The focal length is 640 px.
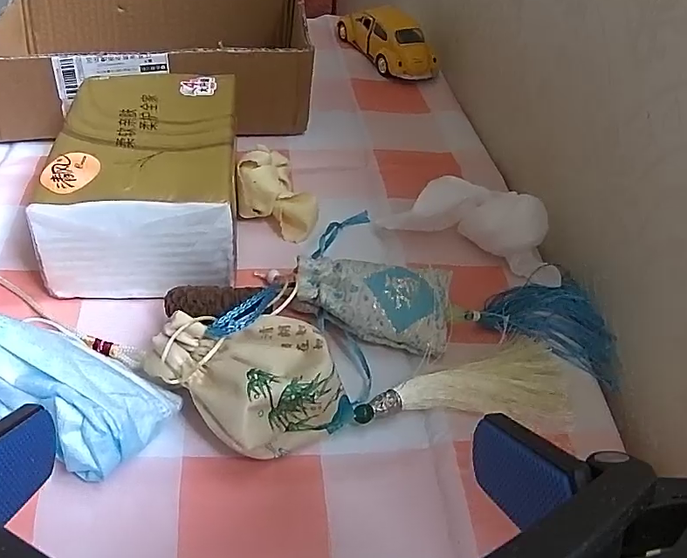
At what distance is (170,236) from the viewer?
28.6cm

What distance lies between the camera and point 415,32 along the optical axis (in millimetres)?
513

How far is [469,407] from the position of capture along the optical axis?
27.9 cm

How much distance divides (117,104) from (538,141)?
248 mm

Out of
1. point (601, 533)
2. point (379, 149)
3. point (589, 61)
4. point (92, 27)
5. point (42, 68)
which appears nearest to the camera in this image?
point (601, 533)

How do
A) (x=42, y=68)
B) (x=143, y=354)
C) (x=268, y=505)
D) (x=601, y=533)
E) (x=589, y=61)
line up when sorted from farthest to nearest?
(x=42, y=68), (x=589, y=61), (x=143, y=354), (x=268, y=505), (x=601, y=533)

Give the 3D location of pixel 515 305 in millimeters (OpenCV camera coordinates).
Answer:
(89, 14, 328)

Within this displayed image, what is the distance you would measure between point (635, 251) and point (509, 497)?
8.15 inches

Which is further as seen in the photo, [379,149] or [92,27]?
[92,27]

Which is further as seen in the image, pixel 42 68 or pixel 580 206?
pixel 42 68

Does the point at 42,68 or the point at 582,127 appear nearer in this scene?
the point at 582,127

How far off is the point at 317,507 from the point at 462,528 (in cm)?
5.7

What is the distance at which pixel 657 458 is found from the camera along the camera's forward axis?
0.866 feet

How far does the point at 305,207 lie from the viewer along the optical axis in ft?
1.153

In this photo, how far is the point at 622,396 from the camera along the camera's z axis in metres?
0.294

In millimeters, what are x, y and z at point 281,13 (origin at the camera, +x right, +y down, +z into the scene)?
(-47, -215, 495)

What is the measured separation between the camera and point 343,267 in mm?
302

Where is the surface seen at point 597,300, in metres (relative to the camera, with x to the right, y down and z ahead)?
(0.133, 0.012, 0.322)

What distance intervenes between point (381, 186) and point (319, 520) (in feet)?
0.730

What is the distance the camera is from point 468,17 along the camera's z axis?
471 mm

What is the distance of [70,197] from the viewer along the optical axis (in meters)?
0.271

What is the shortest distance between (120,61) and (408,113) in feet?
0.697

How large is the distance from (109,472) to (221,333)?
0.072 m
